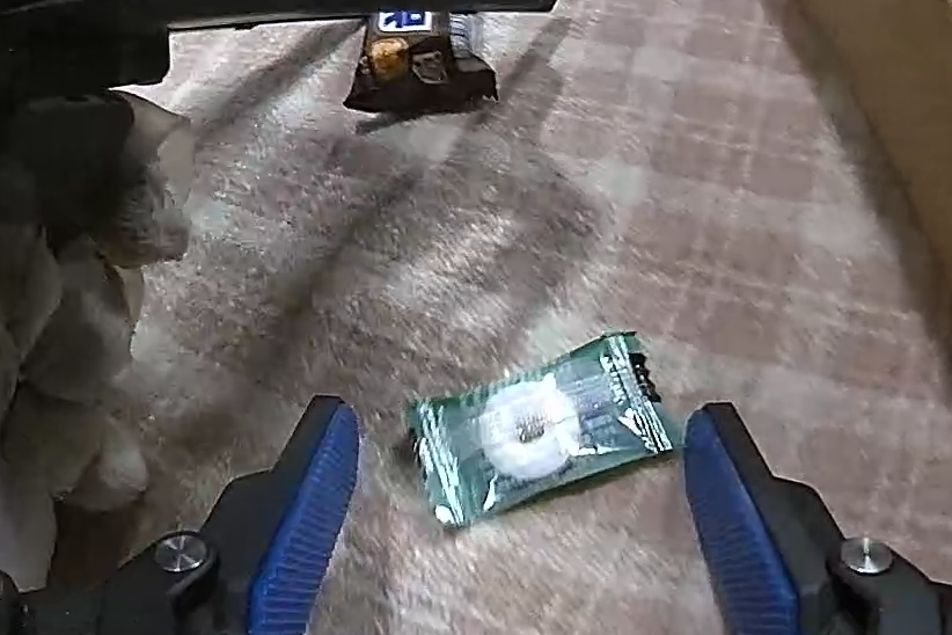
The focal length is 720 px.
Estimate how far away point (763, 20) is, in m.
0.175
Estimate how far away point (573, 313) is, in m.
0.140
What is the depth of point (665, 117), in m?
0.163
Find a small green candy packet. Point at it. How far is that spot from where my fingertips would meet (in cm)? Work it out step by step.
Where the fingertips would meet: at (520, 430), depth ≈ 12.9 cm
Small green candy packet: at (512, 440), depth ≈ 12.5 cm
Ahead = object depth - fingertip depth = 12.5 - 12.9 = -0.4 cm
Right of the fingertips ≈ -0.1 cm
Down from the fingertips ≈ 0.1 cm
Distance = √(ahead² + right² + down²) = √((-0.4)² + (-0.1)² + 0.1²) = 0.4 cm
